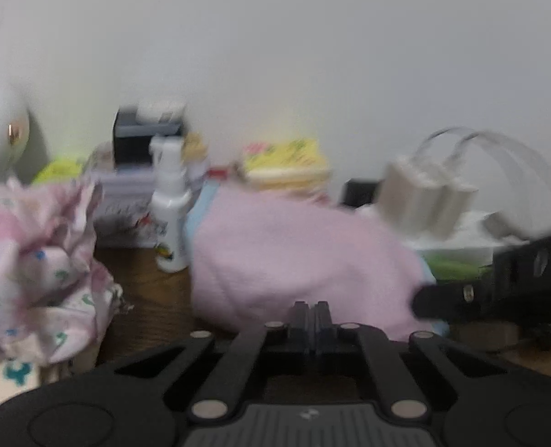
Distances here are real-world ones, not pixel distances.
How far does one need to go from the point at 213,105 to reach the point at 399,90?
184 mm

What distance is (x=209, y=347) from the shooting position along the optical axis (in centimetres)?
9.0

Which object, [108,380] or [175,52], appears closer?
[108,380]

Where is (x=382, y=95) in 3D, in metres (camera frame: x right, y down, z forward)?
(0.104, -0.128, 0.308)

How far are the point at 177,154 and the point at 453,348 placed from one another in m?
0.180

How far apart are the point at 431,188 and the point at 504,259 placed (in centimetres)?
15.3

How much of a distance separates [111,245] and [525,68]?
0.475 meters

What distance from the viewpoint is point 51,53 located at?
0.222 m

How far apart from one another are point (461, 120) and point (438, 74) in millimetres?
68

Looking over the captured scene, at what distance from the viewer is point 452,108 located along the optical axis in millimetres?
325

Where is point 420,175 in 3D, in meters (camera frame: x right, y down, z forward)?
(0.119, -0.041, 0.260)

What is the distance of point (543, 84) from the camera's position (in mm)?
313

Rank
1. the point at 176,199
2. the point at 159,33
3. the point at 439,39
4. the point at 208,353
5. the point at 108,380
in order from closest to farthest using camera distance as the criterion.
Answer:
the point at 108,380, the point at 208,353, the point at 176,199, the point at 159,33, the point at 439,39

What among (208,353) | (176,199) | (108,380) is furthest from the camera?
(176,199)

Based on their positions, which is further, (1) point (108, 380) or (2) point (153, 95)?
(2) point (153, 95)

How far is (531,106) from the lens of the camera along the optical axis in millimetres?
332

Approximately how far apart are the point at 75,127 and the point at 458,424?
337mm

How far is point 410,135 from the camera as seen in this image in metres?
0.336

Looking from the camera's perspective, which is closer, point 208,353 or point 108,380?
point 108,380

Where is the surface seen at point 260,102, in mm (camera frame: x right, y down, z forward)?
(-15, -109, 294)

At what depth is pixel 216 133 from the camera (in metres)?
0.298

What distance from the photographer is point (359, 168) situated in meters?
0.349

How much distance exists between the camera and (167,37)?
9.61 inches
